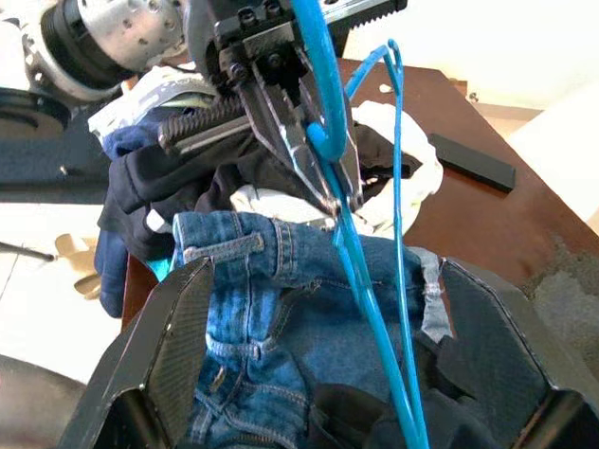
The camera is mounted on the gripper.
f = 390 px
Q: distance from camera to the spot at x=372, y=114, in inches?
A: 17.3 inches
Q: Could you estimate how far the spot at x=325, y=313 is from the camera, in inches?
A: 12.3 inches
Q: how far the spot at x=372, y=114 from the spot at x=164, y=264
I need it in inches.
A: 11.0 inches
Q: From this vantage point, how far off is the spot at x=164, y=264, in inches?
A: 13.7 inches
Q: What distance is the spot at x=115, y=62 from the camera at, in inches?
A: 9.6 inches
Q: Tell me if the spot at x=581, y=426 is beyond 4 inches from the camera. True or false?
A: false
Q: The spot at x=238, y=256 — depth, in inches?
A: 10.0 inches
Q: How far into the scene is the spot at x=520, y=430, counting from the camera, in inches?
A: 3.0 inches
